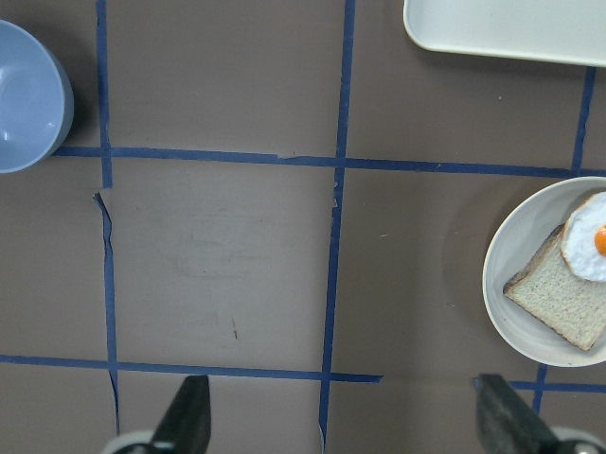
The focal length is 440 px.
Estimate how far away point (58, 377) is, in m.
0.496
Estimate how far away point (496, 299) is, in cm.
45.9
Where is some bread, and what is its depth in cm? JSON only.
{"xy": [569, 303], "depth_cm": 45.2}
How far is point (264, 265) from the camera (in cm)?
47.0
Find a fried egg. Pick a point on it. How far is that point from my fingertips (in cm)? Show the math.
Where the fingertips would meet: pixel (339, 386), depth ≈ 16.0 cm
Fried egg: pixel (583, 240), depth ≈ 43.2 cm
Ahead = object depth − fingertip depth = 43.2 − 16.0 = 27.2 cm
Right of the fingertips ≈ 26.2 cm
Down from the fingertips ≈ -4.6 cm
Distance = √(ahead² + right² + down²) = √(27.2² + 26.2² + (-4.6)²) = 38.0 cm
